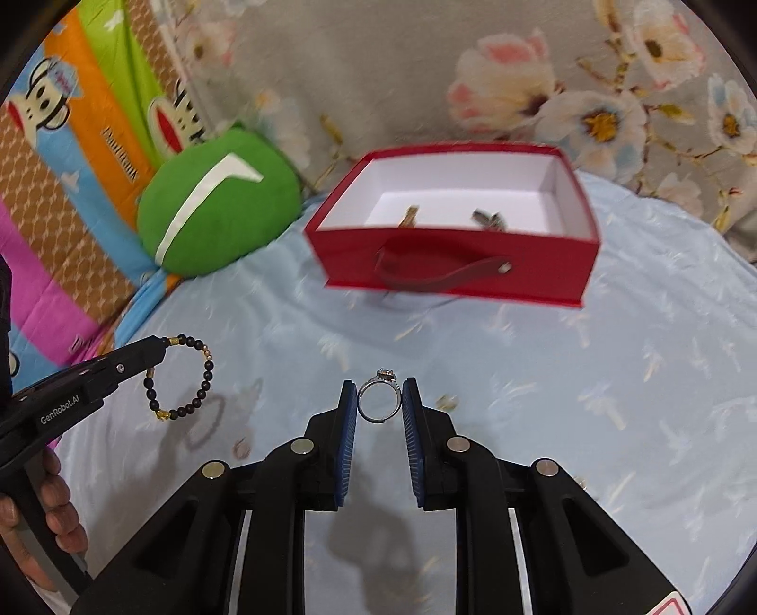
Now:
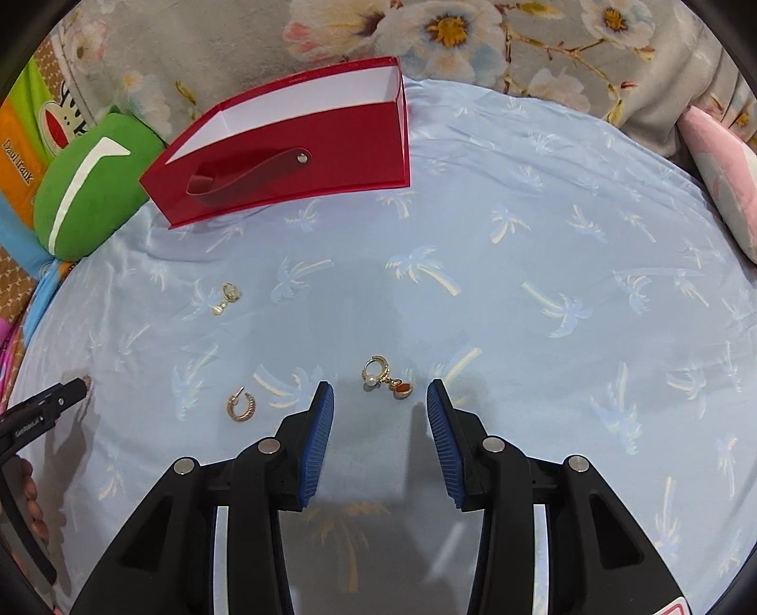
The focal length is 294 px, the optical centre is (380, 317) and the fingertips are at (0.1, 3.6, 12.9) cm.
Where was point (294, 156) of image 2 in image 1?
[497, 265]
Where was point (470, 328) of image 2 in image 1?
[627, 455]
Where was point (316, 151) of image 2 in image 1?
[519, 265]
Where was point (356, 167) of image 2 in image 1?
[546, 285]
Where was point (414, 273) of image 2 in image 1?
[597, 407]
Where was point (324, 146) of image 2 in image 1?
[528, 263]
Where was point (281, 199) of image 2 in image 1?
[464, 295]
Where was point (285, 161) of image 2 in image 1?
[487, 267]
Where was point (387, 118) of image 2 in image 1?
[590, 253]
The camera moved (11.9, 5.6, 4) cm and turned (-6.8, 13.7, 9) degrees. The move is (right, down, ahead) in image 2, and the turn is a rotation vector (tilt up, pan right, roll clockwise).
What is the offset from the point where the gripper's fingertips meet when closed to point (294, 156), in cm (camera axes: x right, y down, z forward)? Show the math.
In image 1: (497, 265)
Lens distortion: too large to triangulate
Estimated depth ~ 24.1 cm
Right of the camera ~ -8.2 cm
Down from the camera ~ -15.4 cm
Offset = (right, down, depth) - fingertips = (-8.2, -15.4, 24.1) - (0.1, 3.6, 12.9) = (-8.3, -19.0, 11.2) cm
Between the fingers? no
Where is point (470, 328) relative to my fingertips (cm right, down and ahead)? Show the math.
In image 1: (627, 455)
Lens distortion: too large to triangulate
Estimated depth ~ 16.6 cm
Right of the camera = (x - centre x) * depth / focal length = (470 - 380) * 16.6 / 294 = 5.1 cm
Down from the camera = (y - centre y) * depth / focal length = (328 - 317) * 16.6 / 294 = 0.6 cm
Offset = (right, down, depth) - fingertips = (5.1, 0.6, 16.6) - (0.1, 3.6, 12.9) = (5.0, -3.0, 3.7) cm
Between the fingers? no
